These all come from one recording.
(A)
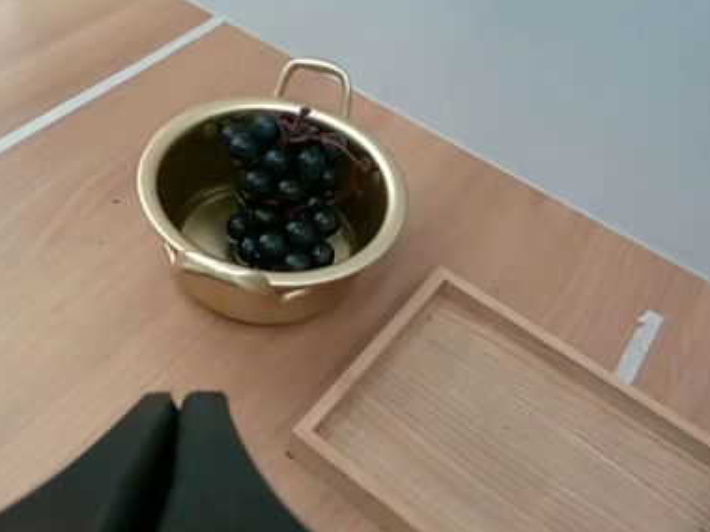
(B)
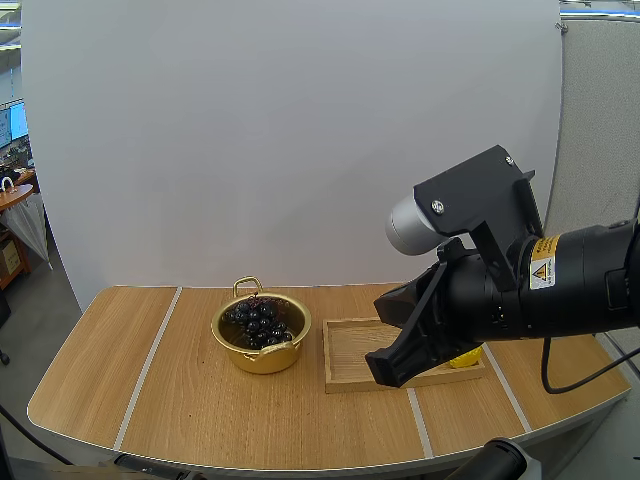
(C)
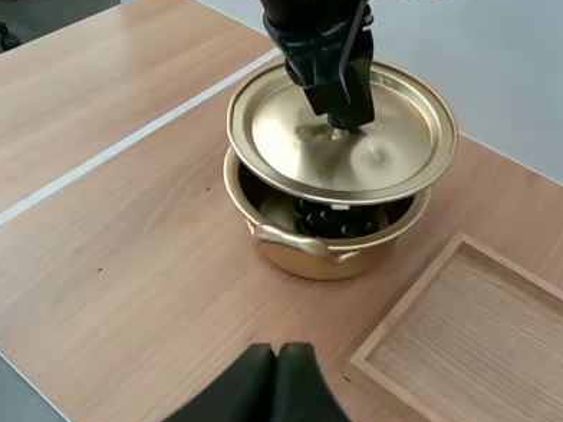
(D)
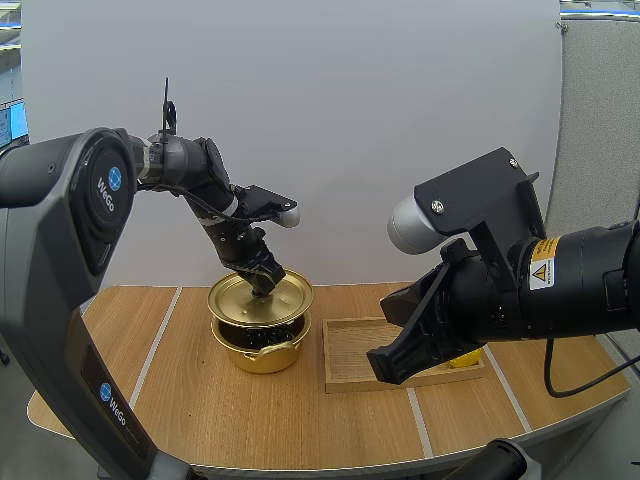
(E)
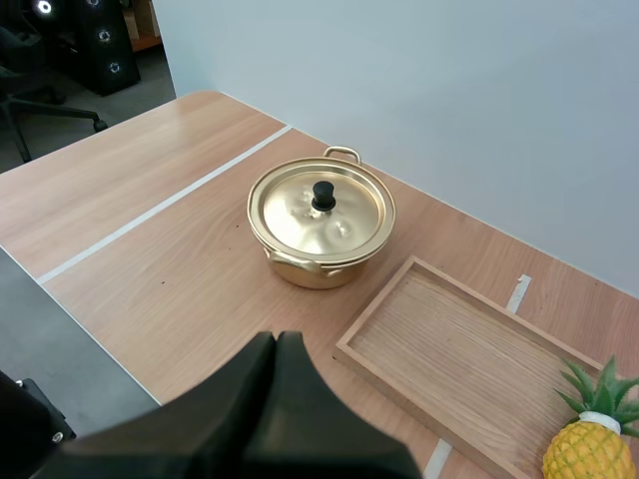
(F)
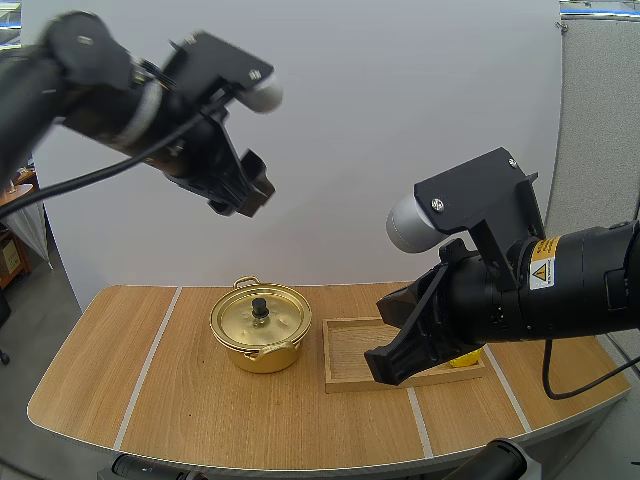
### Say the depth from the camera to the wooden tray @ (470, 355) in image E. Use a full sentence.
The wooden tray @ (470, 355) in image E sits 40.8 cm from the camera.

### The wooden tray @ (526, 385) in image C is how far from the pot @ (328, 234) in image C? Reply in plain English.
Straight-line distance, the pot @ (328, 234) in image C to the wooden tray @ (526, 385) in image C: 18.2 cm.

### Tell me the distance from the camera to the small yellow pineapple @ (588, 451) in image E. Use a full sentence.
The distance from the camera to the small yellow pineapple @ (588, 451) in image E is 29.9 cm.

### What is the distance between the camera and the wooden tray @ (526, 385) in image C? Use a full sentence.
Looking through the camera, the wooden tray @ (526, 385) in image C is about 38.6 cm away.

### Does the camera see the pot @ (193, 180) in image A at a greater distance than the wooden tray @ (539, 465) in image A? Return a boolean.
True

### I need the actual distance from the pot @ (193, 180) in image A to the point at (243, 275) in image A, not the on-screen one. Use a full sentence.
The segment joining the pot @ (193, 180) in image A and the point at (243, 275) in image A has a length of 14.6 cm.

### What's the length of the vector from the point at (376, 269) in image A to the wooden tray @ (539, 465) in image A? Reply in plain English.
Straight-line distance, the point at (376, 269) in image A to the wooden tray @ (539, 465) in image A: 16.3 cm.

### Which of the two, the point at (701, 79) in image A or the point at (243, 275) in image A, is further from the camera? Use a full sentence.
Checking the point at (701, 79) in image A against the point at (243, 275) in image A, the farther from the camera turns out to be the point at (701, 79) in image A.

